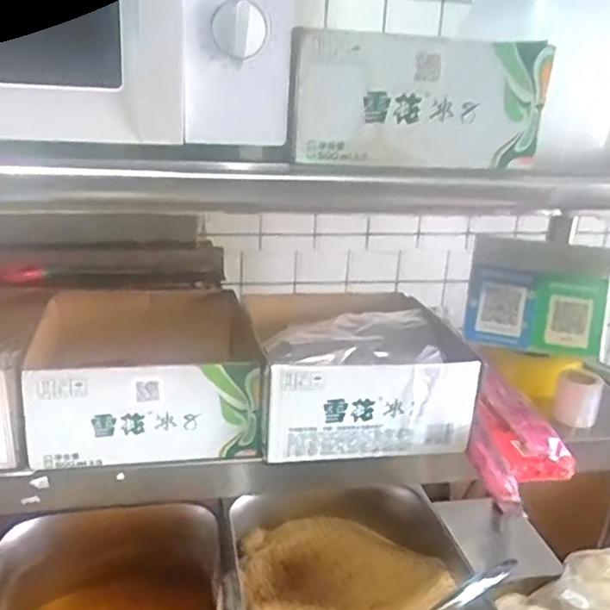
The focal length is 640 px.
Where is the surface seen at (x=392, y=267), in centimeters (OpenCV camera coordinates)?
(17.2, -7.4, 126.0)

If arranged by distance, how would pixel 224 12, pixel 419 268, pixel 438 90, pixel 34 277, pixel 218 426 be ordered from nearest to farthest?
pixel 224 12, pixel 438 90, pixel 218 426, pixel 34 277, pixel 419 268

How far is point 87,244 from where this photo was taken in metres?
0.794

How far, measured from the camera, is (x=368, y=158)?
51.8cm

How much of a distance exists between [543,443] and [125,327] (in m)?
0.469

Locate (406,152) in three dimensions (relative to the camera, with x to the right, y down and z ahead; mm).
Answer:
(83, -124, 523)

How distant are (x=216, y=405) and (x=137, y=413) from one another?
0.233 feet

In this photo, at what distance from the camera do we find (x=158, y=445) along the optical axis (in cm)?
59.0

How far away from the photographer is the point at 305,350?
2.324ft

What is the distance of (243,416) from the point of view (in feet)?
1.977

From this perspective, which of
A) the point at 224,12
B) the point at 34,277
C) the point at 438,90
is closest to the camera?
the point at 224,12

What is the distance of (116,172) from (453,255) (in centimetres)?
86.7

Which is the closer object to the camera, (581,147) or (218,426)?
(218,426)

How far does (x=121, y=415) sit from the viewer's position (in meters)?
0.574

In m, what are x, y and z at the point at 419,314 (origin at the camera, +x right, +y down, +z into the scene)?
(0.138, 0.012, 0.773)

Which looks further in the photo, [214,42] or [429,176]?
[429,176]

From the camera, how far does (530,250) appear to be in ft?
2.682

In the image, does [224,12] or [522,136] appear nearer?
[224,12]

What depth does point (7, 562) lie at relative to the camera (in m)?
0.724

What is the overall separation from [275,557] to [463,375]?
0.350m

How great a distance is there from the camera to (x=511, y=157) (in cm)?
54.4

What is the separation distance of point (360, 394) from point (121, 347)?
1.022ft

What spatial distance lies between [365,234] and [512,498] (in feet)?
2.353
